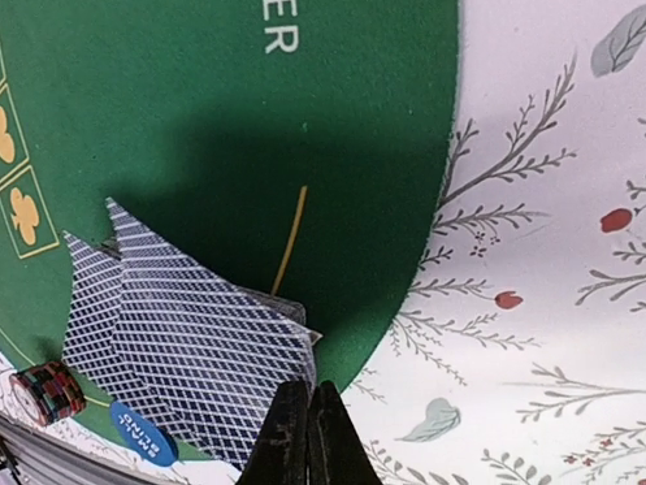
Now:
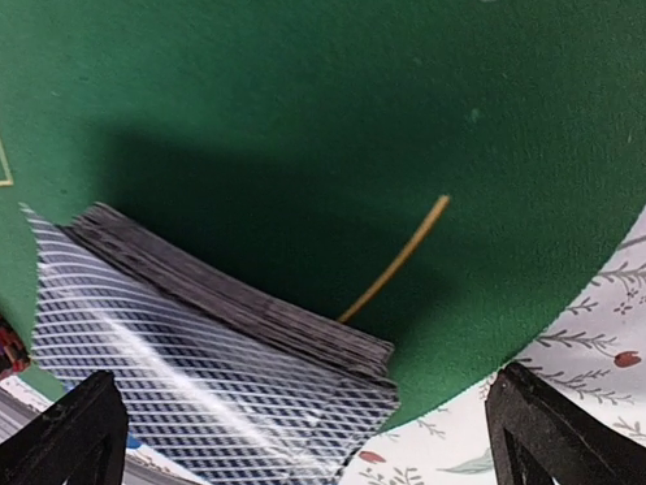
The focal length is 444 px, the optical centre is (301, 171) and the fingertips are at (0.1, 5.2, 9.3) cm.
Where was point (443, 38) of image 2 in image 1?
[274, 83]
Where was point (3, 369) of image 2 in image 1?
[62, 407]
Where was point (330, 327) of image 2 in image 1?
[266, 298]
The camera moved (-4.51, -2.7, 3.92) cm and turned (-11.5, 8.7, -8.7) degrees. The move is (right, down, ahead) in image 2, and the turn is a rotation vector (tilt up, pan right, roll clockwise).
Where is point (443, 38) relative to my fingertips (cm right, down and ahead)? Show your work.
In image 1: (274, 83)
Lens distortion: noticeable, but triangulation still works here
With the camera's turn undone = (274, 83) rotated by (11.5, -8.7, 8.7) degrees = (223, -26)
Disparity in x = 223 − 443 = -220 px
Pixels from centre = 223 − 301 = -78 px
Depth = (focal length × move right − pixels from centre × move ahead) ÷ disparity = (444 × (-4.51) − (-78) × 3.92) ÷ (-220) = (-2002.44 − (-305.76)) ÷ (-220) = -1696.68 ÷ (-220) = 7.7 cm
Right of the camera ≈ 2.6 cm
Down from the camera ≈ -2.5 cm
From the fingertips = (right, down, depth) − fingertips = (2.6, -2.5, 7.7) − (0.1, 5.2, 9.3) = (2.5, -7.7, -1.6) cm
Between the fingers? no
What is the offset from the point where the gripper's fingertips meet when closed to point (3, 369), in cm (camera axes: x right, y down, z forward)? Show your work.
In image 1: (62, 407)
Lens distortion: noticeable, but triangulation still works here
With the camera's turn undone = (62, 407) rotated by (11.5, -8.7, 8.7) degrees = (-38, 277)
Disparity in y = 277 − 369 = -92 px
Pixels from centre = 277 − 171 = 106 px
Depth = (focal length × move down − pixels from centre × move ahead) ÷ disparity = (444 × (-2.7) − 106 × 3.92) ÷ (-92) = (-1198.8 − 415.52) ÷ (-92) = -1614.32 ÷ (-92) = 17.5 cm
Right of the camera ≈ -15.2 cm
Down from the camera ≈ 10.1 cm
From the fingertips = (right, down, depth) − fingertips = (-15.2, 10.1, 17.5) − (0.1, 5.2, 9.3) = (-15.3, 4.9, 8.2) cm
Between the fingers? no
